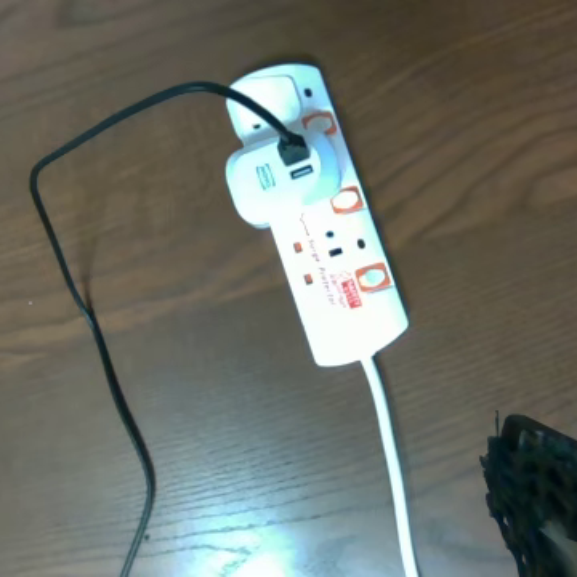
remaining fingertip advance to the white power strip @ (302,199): 24 centimeters
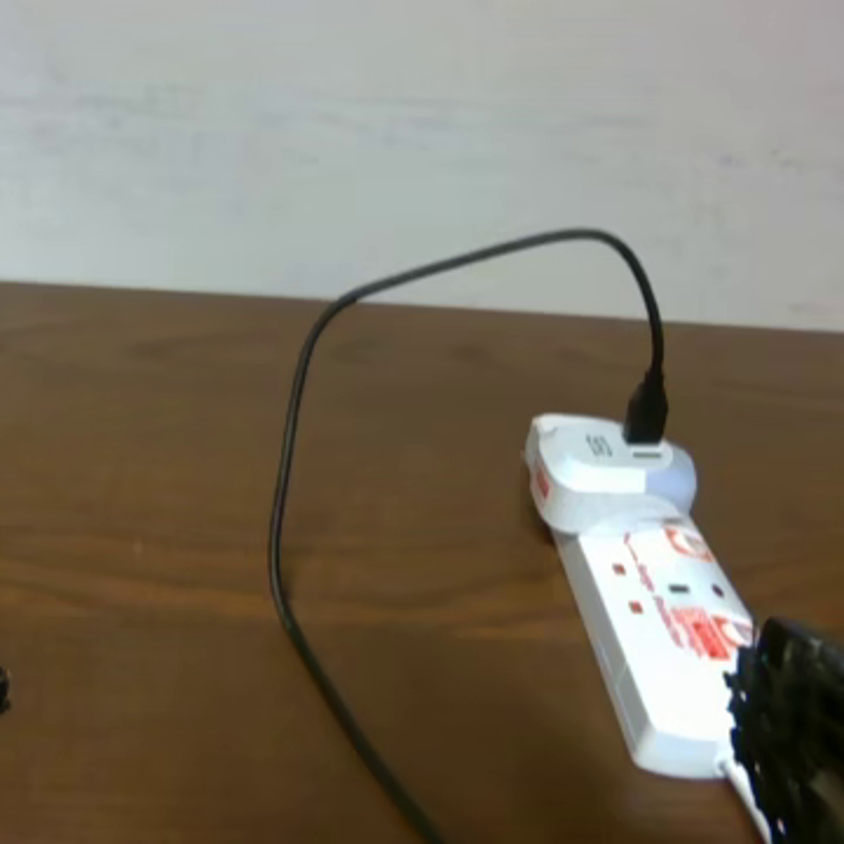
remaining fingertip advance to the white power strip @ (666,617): 17 centimeters
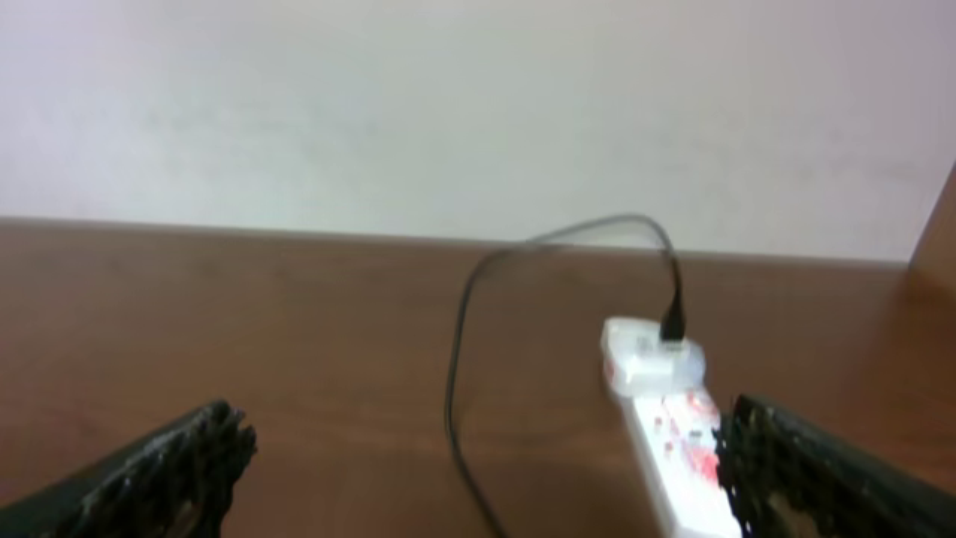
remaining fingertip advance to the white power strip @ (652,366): 22 centimeters
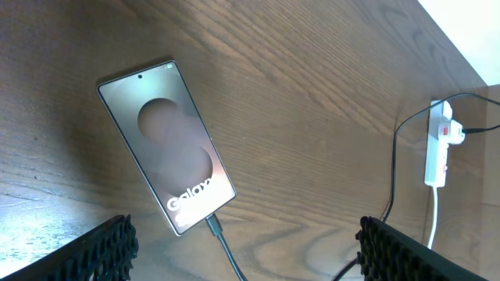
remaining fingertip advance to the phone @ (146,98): 16 centimeters
